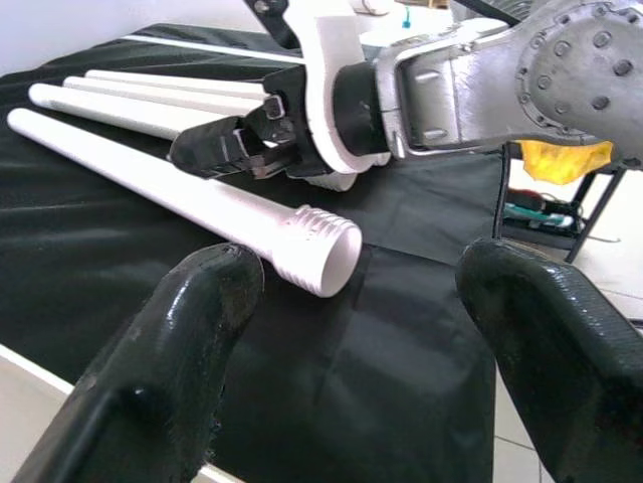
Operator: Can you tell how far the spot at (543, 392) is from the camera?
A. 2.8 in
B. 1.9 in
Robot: A.
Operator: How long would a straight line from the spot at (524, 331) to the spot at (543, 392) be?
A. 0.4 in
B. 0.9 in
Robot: A.
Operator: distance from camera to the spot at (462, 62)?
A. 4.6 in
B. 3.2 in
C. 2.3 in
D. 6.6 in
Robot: D.
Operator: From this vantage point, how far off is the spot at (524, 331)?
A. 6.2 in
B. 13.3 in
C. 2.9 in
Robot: C.
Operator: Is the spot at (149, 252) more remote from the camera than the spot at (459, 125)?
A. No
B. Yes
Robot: B.
